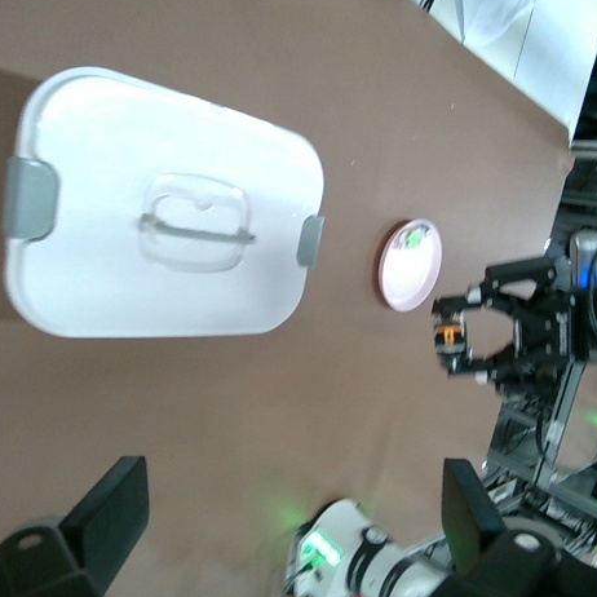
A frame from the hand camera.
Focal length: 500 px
**Question:** If the gripper visits the switch and then comes home, is the outward part of the trip rightward as seen from the wrist camera?
A. yes B. no
**Answer:** A

**Question:** To push the switch off the nearer of the photo's left and right edges, which side of it do I poke, right or left?
A. left B. right
**Answer:** A

**Question:** Which way should the camera turn, left or right, for the box at pixel (x=155, y=208) to still be visible after whatever is at the centre of the current view has left the frame?
A. right B. left
**Answer:** B

